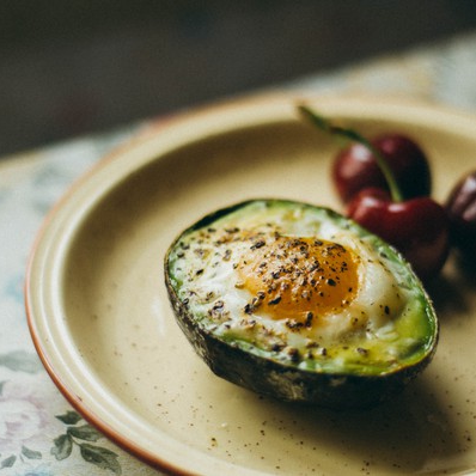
how far is the avocado half located at 298,305 from the egg yolk located at 299,278 in real life Answer: Around 0.01 m
ok so the avocado half and the spot at 22,224, which one is further away from the camera in this shot Answer: The spot at 22,224
Determine whether the dark green avocado skin located at 284,372 is positioned at a distance of less than 0.2 m from the camera. Answer: No
